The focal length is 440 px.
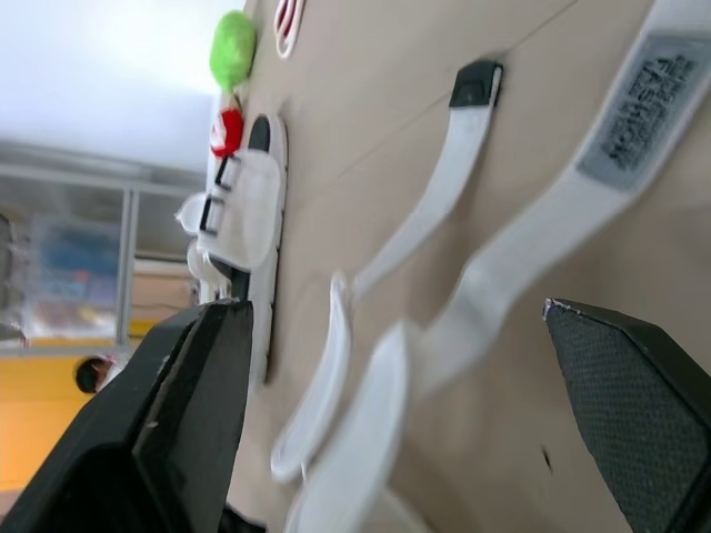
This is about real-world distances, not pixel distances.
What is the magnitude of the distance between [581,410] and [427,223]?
0.106 meters

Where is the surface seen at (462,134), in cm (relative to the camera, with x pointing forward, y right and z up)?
(17.0, 4.1, 5.2)

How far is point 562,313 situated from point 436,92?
138 millimetres

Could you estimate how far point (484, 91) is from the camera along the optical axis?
16.0 cm

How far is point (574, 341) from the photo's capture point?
0.089 metres

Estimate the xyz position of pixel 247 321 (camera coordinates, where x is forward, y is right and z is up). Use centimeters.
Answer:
(9.6, -2.4, -1.2)

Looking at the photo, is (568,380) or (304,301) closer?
(568,380)

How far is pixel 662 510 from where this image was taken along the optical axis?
0.208 feet

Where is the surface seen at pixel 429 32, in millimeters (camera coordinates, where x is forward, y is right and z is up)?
(210, 35, 115)

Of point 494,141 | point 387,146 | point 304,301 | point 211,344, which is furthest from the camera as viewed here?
point 304,301

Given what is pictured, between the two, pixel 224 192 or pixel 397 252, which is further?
pixel 224 192

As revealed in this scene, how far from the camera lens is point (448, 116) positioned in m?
0.186

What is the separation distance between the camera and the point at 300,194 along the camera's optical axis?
0.361 m

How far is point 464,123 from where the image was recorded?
17.0 centimetres

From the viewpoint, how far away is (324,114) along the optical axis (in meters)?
0.327

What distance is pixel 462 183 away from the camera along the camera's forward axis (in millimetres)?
167

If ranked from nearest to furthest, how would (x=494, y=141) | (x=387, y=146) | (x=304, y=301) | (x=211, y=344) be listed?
1. (x=211, y=344)
2. (x=494, y=141)
3. (x=387, y=146)
4. (x=304, y=301)

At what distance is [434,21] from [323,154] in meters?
0.134

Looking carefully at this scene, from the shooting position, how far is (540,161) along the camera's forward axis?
0.446ft

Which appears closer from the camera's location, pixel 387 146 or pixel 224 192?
pixel 387 146

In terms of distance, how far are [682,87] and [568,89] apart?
3.2 cm

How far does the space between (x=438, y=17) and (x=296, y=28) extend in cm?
24.7

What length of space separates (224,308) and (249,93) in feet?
1.884
